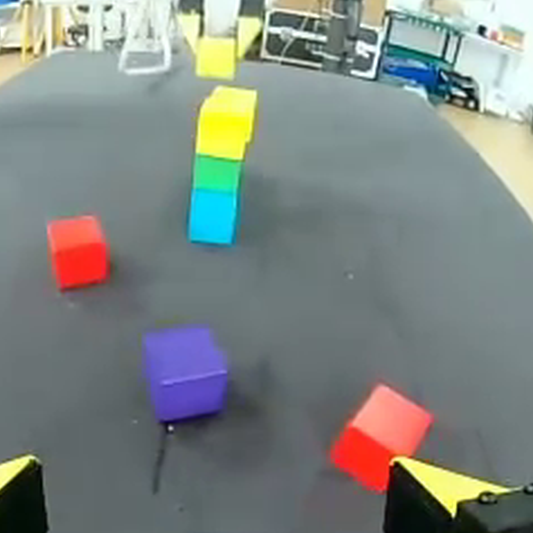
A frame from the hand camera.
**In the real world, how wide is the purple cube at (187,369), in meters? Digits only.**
0.034

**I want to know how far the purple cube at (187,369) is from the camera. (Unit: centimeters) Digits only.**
19.7

